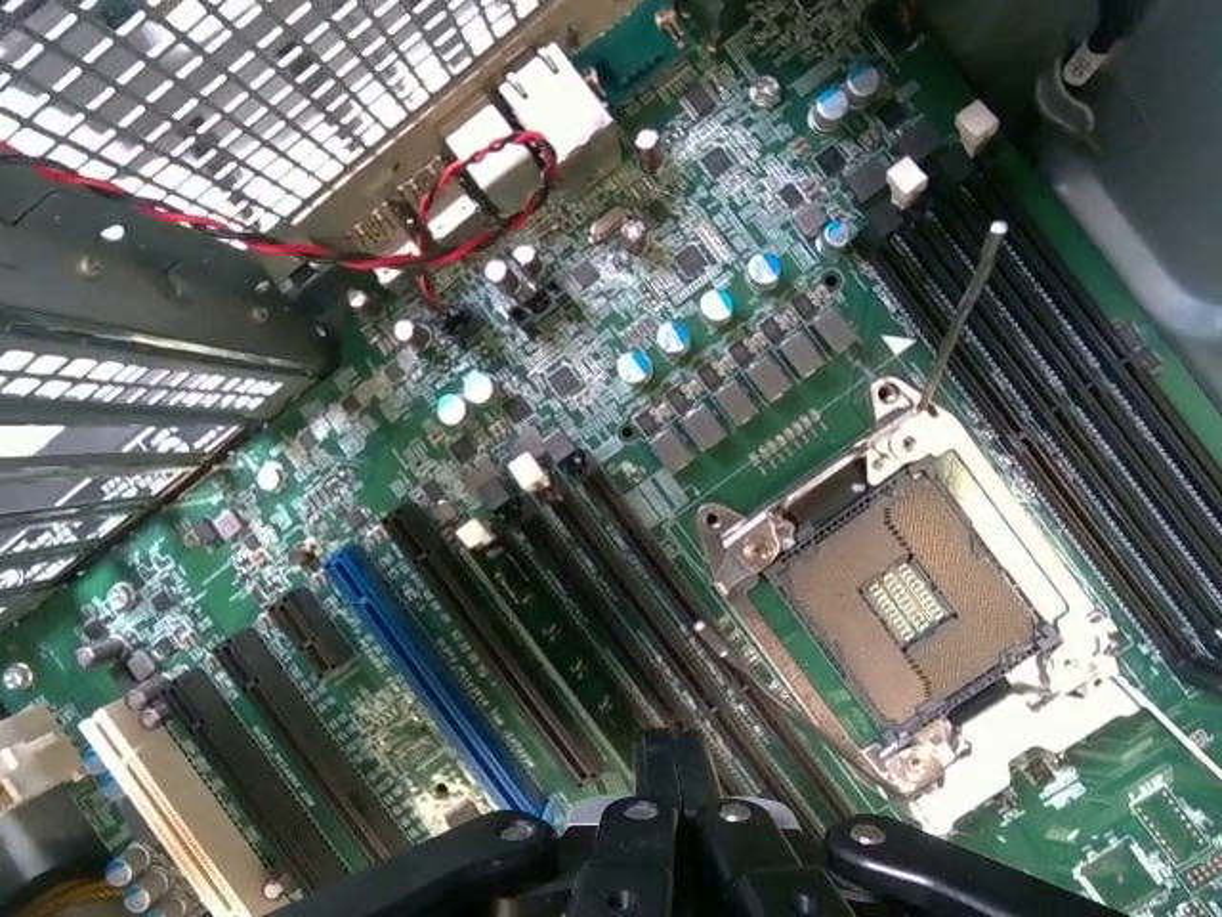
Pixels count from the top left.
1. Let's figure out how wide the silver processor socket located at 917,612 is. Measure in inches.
roughly 3 in
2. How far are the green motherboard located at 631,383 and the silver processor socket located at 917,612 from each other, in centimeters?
roughly 10 cm
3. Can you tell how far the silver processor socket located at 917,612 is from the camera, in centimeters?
roughly 20 cm
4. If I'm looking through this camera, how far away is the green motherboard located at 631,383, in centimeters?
roughly 20 cm
